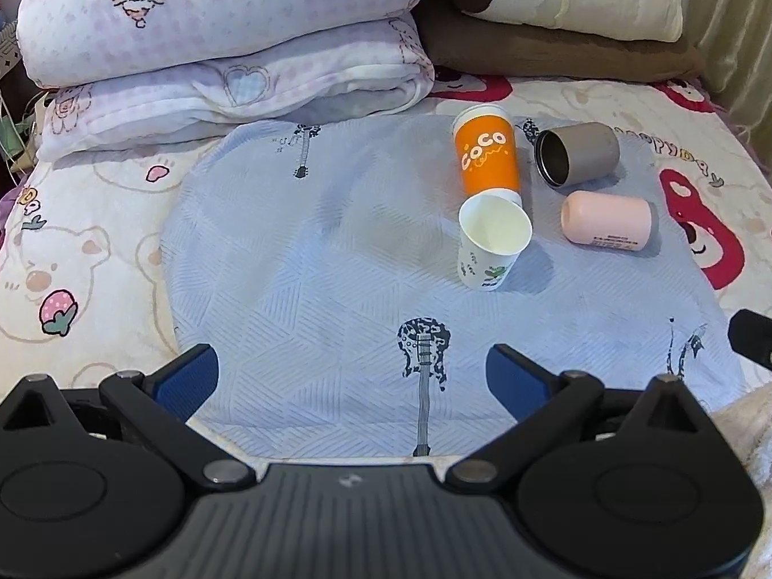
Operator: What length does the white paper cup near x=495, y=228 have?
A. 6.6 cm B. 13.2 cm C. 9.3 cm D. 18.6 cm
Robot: C.
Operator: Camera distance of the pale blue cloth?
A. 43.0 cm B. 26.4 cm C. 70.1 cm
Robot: A.
